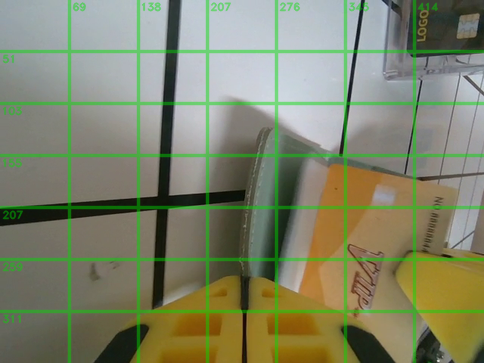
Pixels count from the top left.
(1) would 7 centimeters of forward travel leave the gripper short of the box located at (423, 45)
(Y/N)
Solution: Y
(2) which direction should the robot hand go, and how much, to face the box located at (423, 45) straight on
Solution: right by 9.8 centimeters, up by 6.8 centimeters
